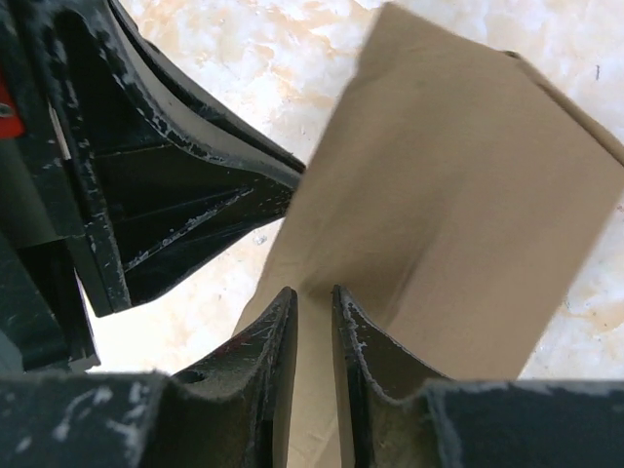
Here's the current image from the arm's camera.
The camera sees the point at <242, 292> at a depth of 26.9 centimeters.
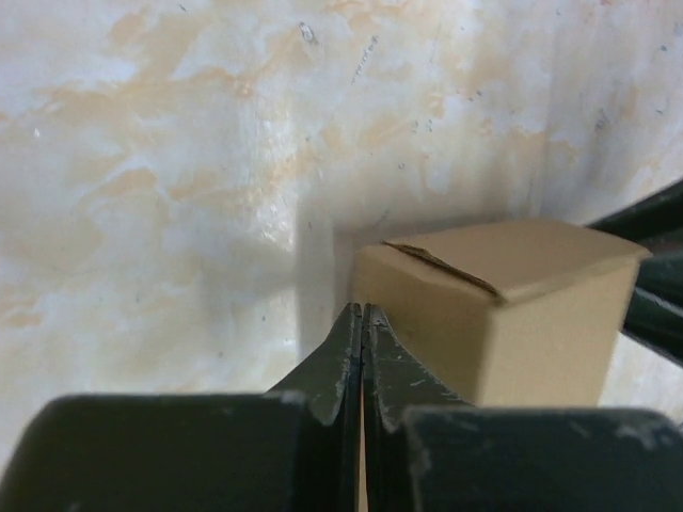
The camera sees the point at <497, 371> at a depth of 13.2 centimeters.
